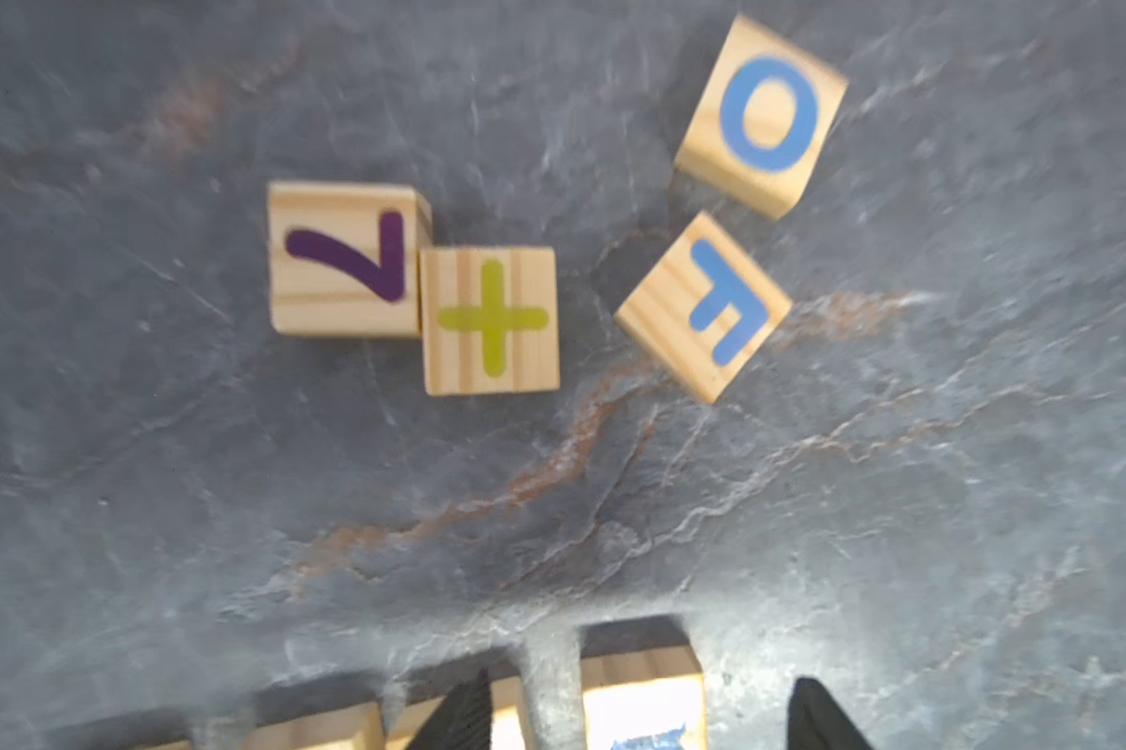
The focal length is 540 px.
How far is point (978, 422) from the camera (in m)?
0.15
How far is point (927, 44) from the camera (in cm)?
14.1
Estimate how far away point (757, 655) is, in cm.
14.4
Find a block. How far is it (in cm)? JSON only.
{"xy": [754, 140], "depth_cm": 12.3}
